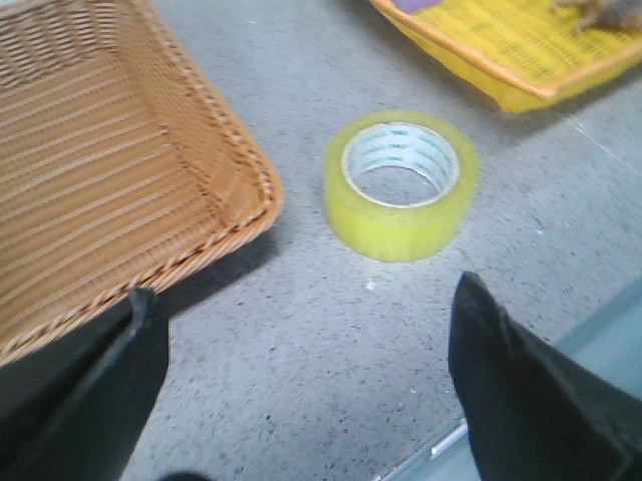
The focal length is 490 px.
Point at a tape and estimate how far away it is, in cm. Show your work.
Position in the image: (419, 142)
Opposite edges: (402, 110), (402, 261)
Size in pixels = 261 − 110 = 151 px
True size ≈ 11.6 cm
Distance = focal length × true size / size in pixels = 490 × 11.6 / 151 = 37.6 cm
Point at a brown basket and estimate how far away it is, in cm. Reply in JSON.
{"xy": [134, 179], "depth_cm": 38.8}
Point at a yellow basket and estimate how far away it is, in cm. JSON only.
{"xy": [516, 49], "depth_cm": 47.5}
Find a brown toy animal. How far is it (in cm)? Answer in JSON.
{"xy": [596, 17], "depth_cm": 47.5}
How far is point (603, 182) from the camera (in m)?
0.390
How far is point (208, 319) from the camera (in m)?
0.332
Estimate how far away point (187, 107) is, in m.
0.383
